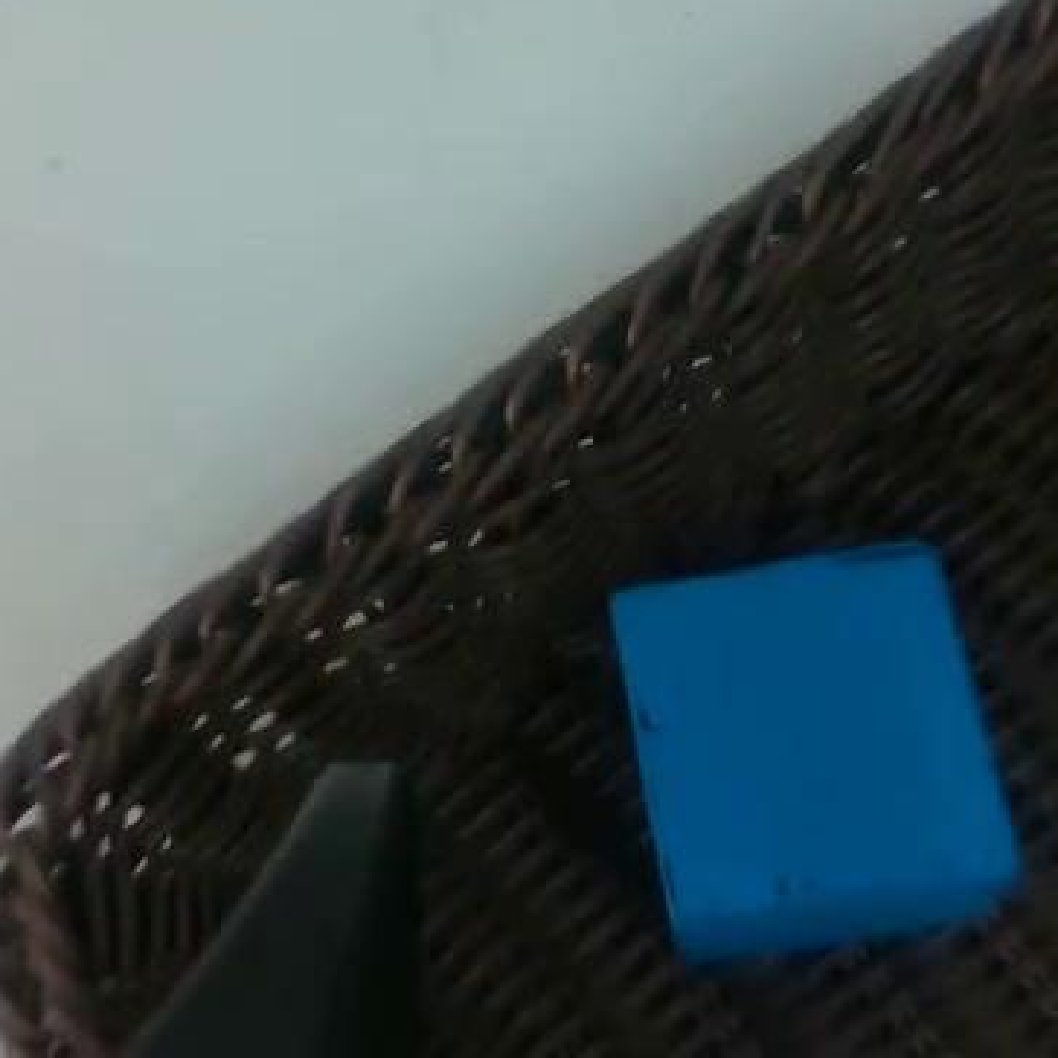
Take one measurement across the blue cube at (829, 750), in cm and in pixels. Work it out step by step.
Real size: about 5.0 cm
Opposite edges: (640, 786), (986, 721)
Apparent size = sqrt((986 - 640)^2 + (786 - 721)^2) = 352 px
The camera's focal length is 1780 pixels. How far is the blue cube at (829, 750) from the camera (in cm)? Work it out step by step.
Distance from the camera = focal length * real size / apparent size = 1780 * 5.0 / 352 = 25.3 cm
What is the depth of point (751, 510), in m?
0.319
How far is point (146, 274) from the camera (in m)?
0.366
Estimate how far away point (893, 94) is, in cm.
28.7
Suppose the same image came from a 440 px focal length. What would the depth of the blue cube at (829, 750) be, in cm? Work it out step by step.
Distance from the camera = focal length * real size / apparent size = 440 * 5.0 / 352 = 6.2 cm
